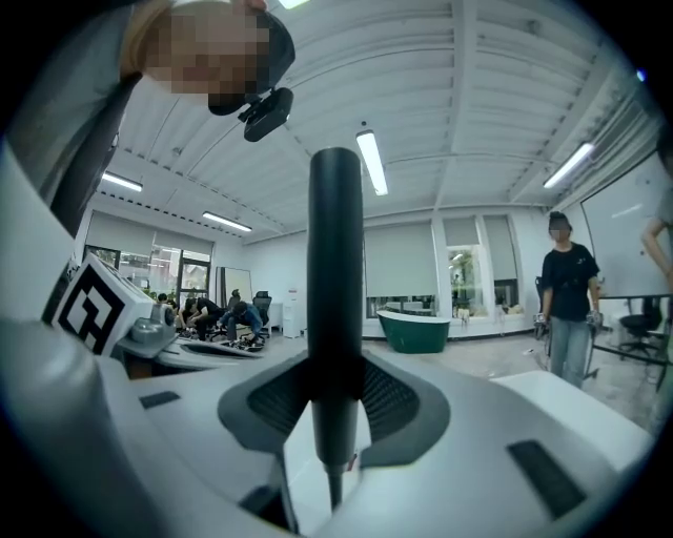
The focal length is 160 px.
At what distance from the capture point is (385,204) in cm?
308.9

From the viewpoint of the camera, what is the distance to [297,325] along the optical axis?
11.170 ft

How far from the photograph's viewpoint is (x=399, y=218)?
3164mm

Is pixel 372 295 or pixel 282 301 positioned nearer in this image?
pixel 372 295

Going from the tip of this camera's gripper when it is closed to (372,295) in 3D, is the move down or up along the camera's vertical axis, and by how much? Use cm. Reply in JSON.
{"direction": "down", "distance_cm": 50.0}

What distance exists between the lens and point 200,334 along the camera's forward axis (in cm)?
224.8

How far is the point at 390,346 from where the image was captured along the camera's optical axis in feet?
8.50

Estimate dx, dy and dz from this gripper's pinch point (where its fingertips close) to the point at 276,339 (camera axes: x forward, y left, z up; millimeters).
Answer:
(2975, 1341, -1442)

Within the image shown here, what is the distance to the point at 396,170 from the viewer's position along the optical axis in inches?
83.30

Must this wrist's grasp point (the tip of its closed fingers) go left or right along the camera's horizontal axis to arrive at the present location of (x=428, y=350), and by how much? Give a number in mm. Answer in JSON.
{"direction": "right", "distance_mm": 1396}

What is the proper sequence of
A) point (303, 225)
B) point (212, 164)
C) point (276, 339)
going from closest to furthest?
1. point (212, 164)
2. point (276, 339)
3. point (303, 225)

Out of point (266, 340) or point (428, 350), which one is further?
point (266, 340)

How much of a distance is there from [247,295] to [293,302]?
1749 millimetres

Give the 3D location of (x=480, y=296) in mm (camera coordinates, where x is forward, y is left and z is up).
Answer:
(2552, -2835, -545)

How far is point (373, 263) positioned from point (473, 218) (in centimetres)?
239.6

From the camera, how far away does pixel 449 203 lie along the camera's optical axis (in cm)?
262.1

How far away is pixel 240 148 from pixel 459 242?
3985mm

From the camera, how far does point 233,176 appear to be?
1.93m

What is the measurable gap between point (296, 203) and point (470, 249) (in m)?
3.65

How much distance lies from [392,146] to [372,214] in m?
1.56

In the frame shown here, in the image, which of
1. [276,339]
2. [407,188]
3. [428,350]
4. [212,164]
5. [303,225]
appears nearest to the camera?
[212,164]

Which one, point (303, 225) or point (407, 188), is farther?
point (303, 225)

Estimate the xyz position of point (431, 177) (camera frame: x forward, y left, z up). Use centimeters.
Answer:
(217.0, -151.6, 152.9)

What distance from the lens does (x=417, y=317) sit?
95.16 inches

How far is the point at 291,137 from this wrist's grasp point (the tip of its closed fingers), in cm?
213.0

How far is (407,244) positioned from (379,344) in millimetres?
2090

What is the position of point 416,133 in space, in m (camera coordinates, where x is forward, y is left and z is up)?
(1.424, -0.921, 1.618)
